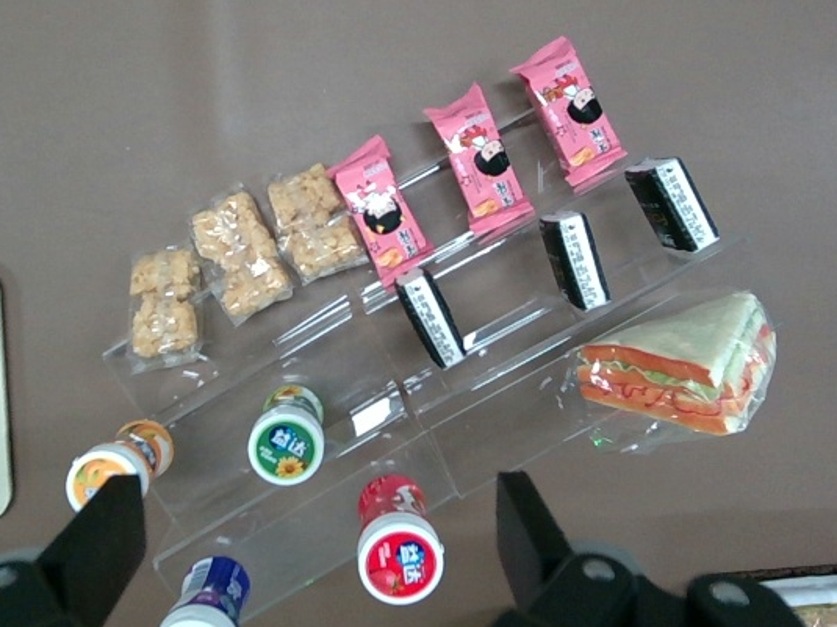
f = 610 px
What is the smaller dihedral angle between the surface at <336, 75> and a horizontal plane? 0 degrees
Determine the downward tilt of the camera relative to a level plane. 80 degrees
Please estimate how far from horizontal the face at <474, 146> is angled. 3 degrees
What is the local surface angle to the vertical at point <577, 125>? 89 degrees
